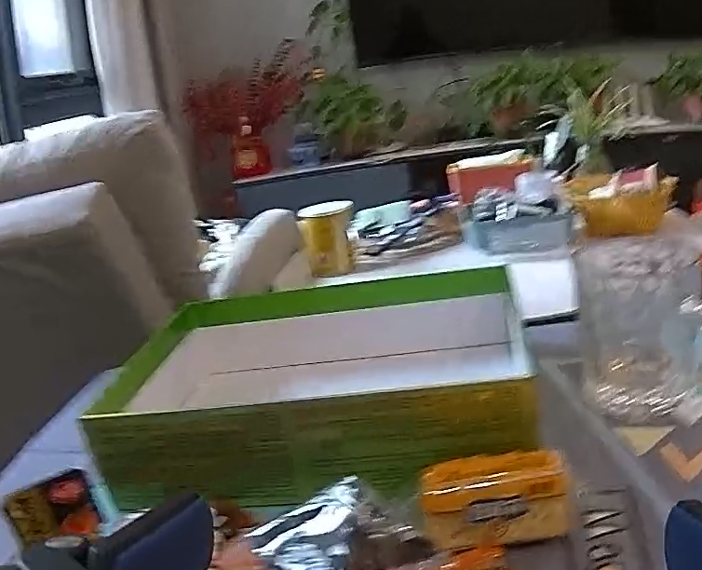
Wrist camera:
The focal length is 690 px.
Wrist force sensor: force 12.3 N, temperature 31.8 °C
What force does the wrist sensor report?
The wrist sensor reports a force of 12.3 N.

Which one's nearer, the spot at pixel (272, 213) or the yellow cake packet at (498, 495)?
yellow cake packet at (498, 495)

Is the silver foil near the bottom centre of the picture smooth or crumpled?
Crumpled

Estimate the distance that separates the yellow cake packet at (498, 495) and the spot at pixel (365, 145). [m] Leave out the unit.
2.4

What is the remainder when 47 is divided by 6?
The remainder is 5.

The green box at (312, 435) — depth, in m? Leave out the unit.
0.3

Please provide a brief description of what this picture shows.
The picture shows a living room in which an open, empty box with a green rim stands among packaged items, with a sofa, potted plants and a cluttered table behind it.

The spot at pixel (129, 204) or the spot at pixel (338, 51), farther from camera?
spot at pixel (338, 51)

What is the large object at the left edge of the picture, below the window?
A light-coloured sofa

